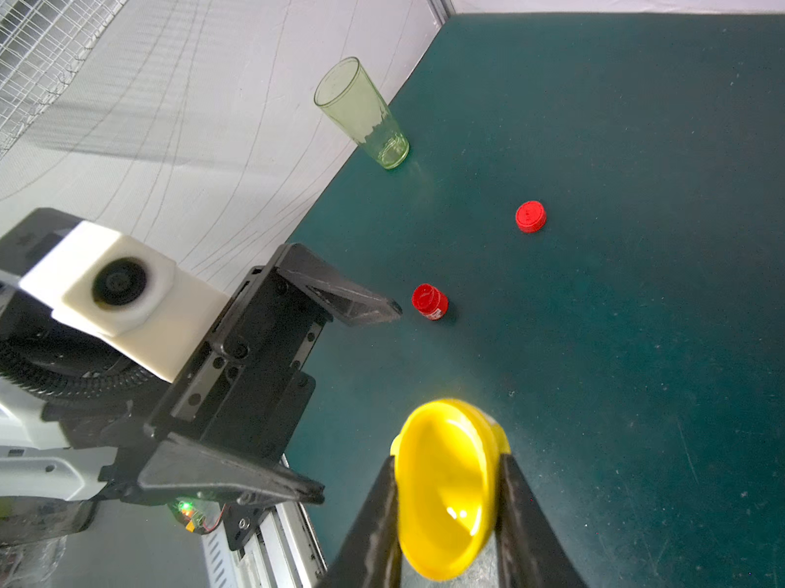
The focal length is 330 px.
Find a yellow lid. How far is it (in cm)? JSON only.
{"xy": [448, 446], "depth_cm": 8.5}
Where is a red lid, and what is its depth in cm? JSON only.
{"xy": [530, 215], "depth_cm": 38.6}
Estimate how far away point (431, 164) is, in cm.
52.3
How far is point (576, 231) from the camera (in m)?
0.36
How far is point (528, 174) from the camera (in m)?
0.43
